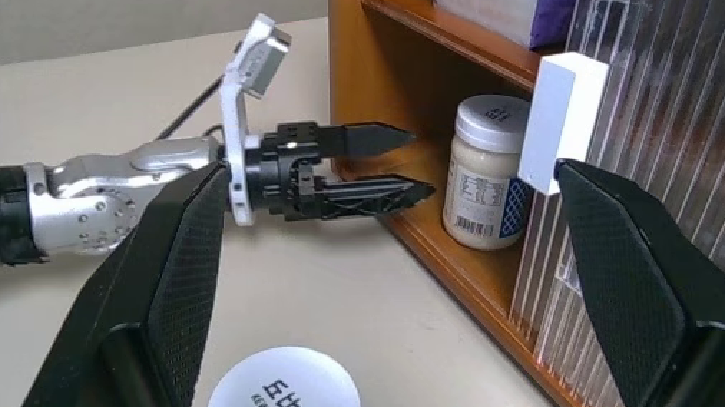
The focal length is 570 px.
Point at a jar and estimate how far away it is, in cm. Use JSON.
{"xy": [487, 201], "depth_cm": 31.5}
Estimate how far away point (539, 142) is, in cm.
21.1
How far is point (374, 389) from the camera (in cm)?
28.1
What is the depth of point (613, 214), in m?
0.087
